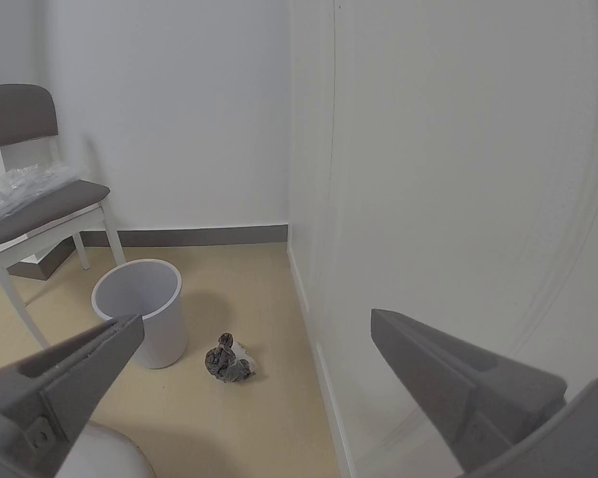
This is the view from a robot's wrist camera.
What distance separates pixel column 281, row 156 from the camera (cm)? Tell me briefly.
Around 97.3 centimetres.
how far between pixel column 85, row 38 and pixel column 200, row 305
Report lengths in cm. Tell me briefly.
Just about 113.2 centimetres.
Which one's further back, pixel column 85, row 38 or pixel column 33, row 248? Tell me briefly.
That's pixel column 85, row 38.
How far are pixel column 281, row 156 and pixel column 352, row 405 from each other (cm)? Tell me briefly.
roughly 86.5 centimetres
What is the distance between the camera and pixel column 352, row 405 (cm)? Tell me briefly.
Roughly 38.3 centimetres from the viewpoint.
